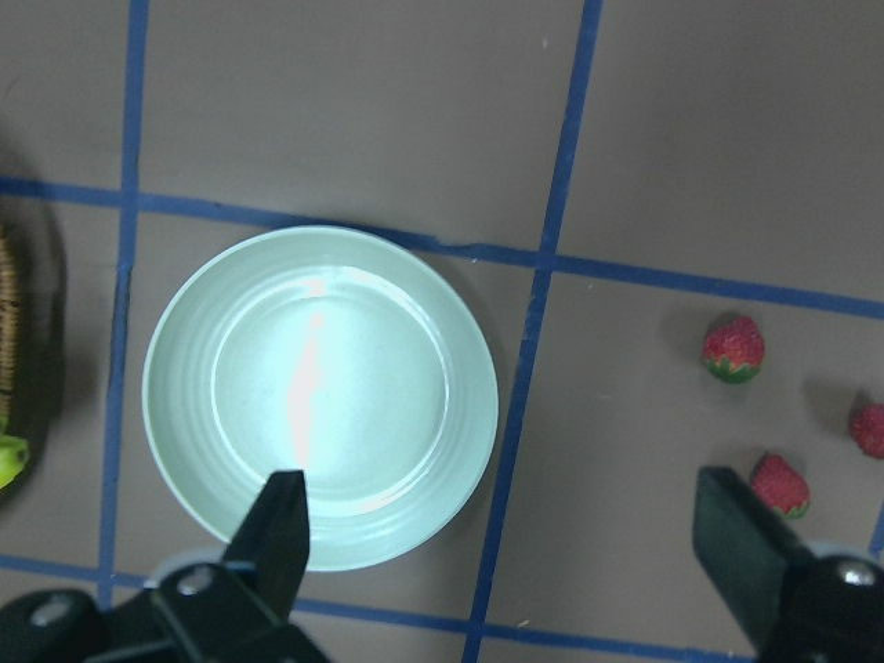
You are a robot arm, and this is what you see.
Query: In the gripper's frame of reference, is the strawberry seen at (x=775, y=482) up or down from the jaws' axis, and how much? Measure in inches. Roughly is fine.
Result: Move 4 in down.
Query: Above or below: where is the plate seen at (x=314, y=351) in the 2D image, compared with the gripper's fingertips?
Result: The plate seen at (x=314, y=351) appears above the gripper's fingertips in the 2D image.
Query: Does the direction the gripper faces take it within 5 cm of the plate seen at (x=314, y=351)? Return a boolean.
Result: False
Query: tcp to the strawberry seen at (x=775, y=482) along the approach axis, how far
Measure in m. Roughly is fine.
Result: The strawberry seen at (x=775, y=482) is 0.20 m ahead.
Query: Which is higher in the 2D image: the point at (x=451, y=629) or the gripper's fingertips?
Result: In the 2D image, the gripper's fingertips appear higher than the point at (x=451, y=629).
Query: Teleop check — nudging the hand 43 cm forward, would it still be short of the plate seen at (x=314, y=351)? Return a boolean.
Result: False
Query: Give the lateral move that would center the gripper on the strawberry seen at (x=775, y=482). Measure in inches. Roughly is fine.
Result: Something like 7 in to the right.
